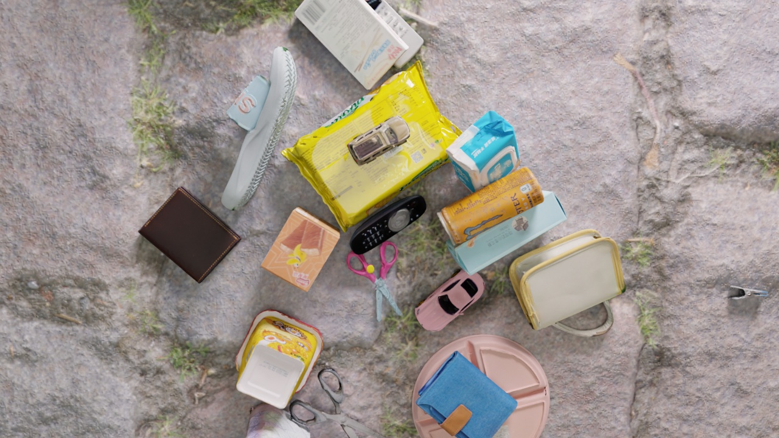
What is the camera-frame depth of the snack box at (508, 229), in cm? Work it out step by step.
Opposite edges: (454, 260), (561, 204)
Actual size parallel to the image plane ~ 18.4 cm
Size in the image = sqrt((561 - 454)**2 + (260 - 204)**2) = 121 px
Focal length ~ 560 px
Depth = focal length * actual size / size in the image = 560 * 18.4 / 121 = 85.2 cm
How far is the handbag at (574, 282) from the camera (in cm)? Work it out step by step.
Opposite edges: (511, 282), (624, 282)
Actual size parallel to the image plane ~ 18.0 cm
Size in the image = 624 - 511 = 113 px
Depth = focal length * actual size / size in the image = 560 * 18.0 / 113 = 89.2 cm
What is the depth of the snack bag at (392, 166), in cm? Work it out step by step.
Opposite edges: (282, 155), (419, 61)
Actual size parallel to the image plane ~ 24.9 cm
Size in the image = sqrt((419 - 282)**2 + (155 - 61)**2) = 166 px
Depth = focal length * actual size / size in the image = 560 * 24.9 / 166 = 84.0 cm
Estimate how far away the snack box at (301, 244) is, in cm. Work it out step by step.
Opposite edges: (319, 219), (283, 279)
Actual size parallel to the image plane ~ 10.5 cm
Size in the image = sqrt((319 - 283)**2 + (279 - 219)**2) = 70 px
Depth = focal length * actual size / size in the image = 560 * 10.5 / 70 = 84.0 cm
